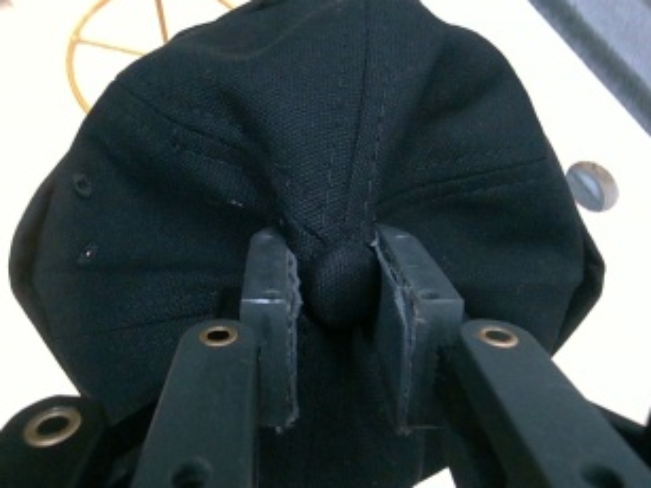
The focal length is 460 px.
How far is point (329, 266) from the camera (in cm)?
9.4
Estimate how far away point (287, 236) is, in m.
0.10
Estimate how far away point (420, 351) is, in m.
0.08
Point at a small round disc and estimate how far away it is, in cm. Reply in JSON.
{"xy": [592, 183], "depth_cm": 39.8}
